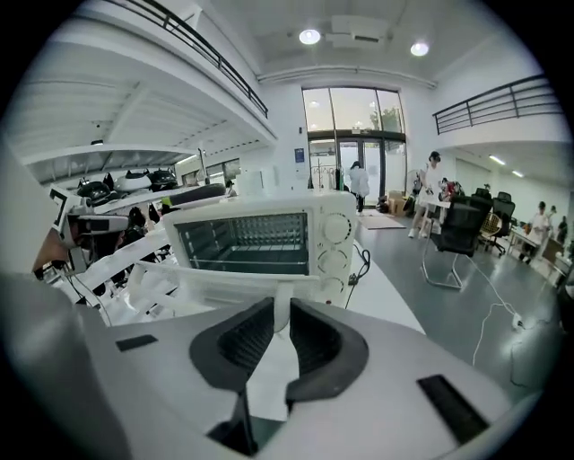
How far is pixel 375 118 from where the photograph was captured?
3.23m

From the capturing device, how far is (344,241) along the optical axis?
0.22 m

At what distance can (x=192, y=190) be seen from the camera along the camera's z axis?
0.27 metres

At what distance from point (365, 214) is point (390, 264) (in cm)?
261.8

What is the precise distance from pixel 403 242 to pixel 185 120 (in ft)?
15.39

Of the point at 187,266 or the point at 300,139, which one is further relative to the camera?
the point at 300,139

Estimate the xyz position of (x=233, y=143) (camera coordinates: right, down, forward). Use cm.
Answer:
(-160.6, -281.6, 368.9)

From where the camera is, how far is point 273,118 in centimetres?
361.6

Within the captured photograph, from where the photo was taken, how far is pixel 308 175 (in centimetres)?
410.1

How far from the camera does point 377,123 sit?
129.60 inches

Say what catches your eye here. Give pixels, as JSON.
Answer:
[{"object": "white door handle", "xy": [282, 308]}]

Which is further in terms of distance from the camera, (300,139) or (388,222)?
(300,139)

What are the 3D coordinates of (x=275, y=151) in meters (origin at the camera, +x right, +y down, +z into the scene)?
(-0.285, -2.636, 4.024)

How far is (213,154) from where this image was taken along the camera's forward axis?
4354 mm

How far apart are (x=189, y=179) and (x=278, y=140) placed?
418.8cm

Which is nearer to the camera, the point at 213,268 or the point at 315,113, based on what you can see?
the point at 213,268

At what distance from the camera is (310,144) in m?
3.94

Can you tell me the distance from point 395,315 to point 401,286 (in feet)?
4.76
